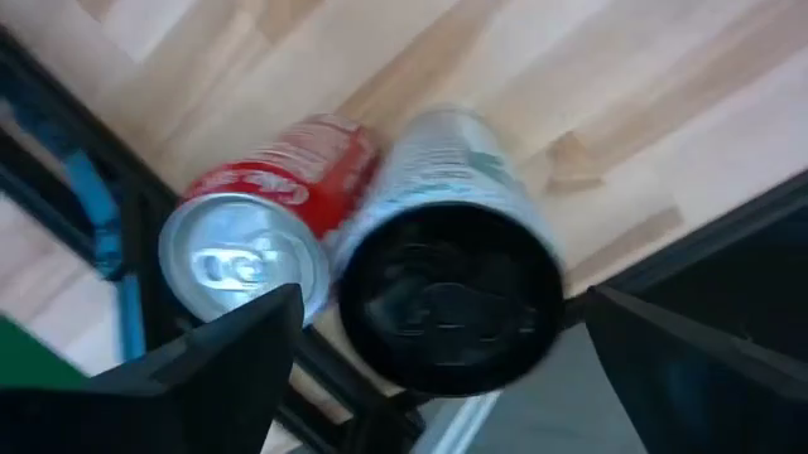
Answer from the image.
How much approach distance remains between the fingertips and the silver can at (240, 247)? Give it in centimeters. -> 2.7 cm
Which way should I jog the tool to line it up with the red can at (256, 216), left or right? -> left
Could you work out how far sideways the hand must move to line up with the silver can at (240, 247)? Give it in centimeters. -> left 6.5 cm
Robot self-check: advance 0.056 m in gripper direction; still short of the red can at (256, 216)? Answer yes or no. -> no
